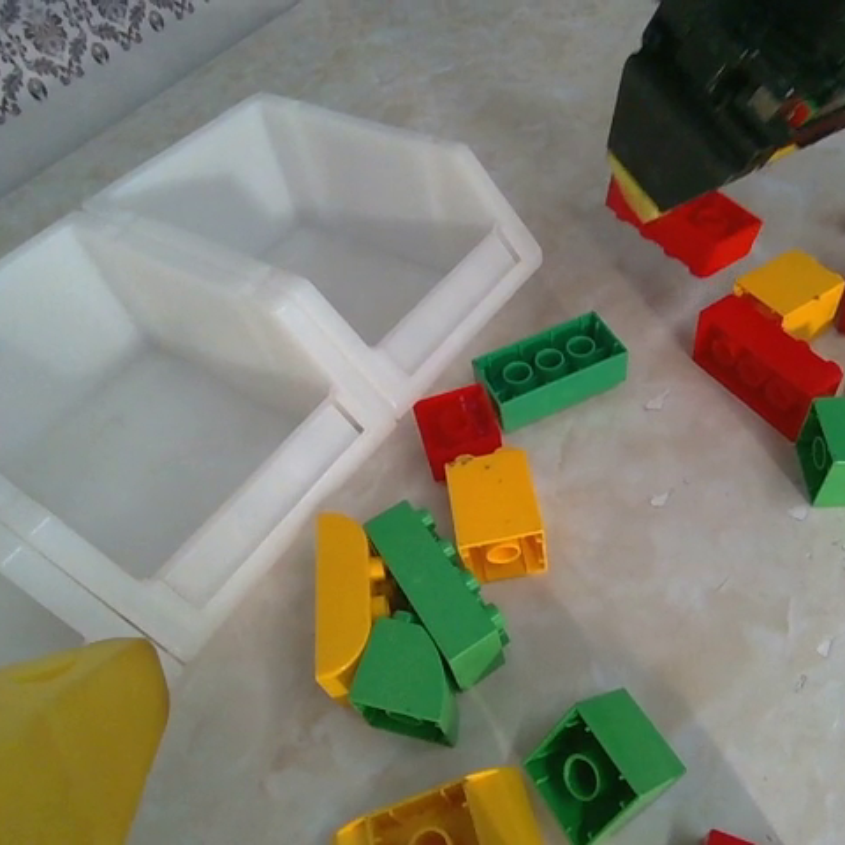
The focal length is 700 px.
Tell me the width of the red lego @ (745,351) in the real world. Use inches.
roughly 1.3 inches
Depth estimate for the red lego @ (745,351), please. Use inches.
roughly 11.7 inches
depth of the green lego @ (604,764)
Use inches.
roughly 8.1 inches
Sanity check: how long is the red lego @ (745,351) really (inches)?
roughly 2.4 inches
